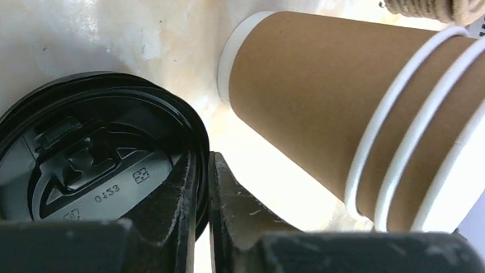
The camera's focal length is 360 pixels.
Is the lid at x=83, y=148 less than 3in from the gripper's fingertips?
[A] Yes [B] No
A
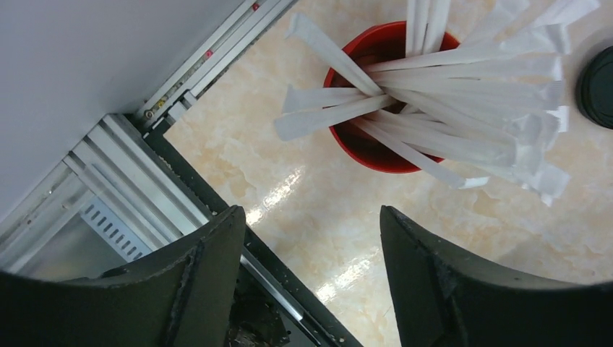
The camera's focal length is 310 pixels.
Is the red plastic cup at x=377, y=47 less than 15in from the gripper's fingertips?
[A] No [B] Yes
B
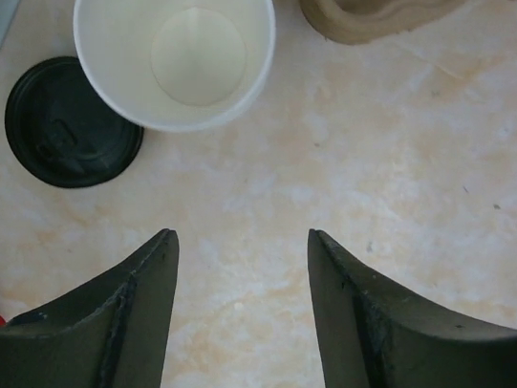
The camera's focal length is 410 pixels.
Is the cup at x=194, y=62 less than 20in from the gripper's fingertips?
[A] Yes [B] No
A
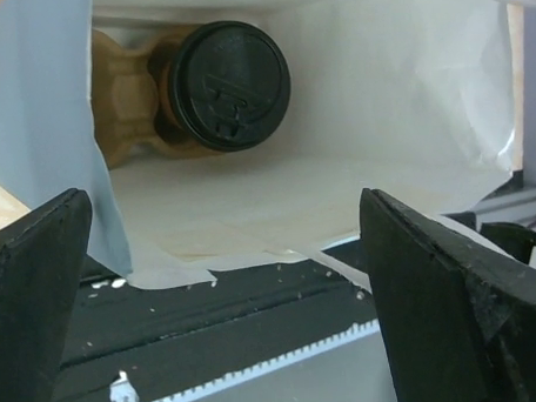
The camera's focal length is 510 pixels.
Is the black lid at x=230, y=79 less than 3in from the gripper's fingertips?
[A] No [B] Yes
A
